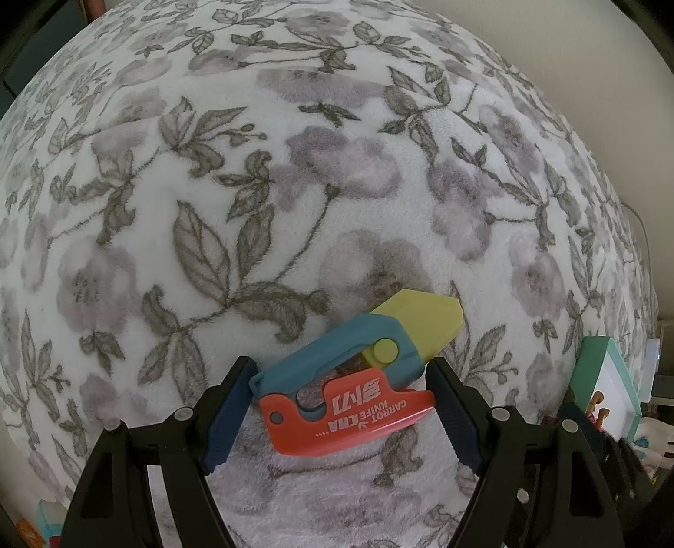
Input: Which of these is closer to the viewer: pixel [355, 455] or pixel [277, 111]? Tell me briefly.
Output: Pixel [355, 455] is closer to the camera.
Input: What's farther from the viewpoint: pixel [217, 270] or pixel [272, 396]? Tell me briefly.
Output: The more distant is pixel [217, 270].
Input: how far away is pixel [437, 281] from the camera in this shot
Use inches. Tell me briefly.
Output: That's 5.6 inches.
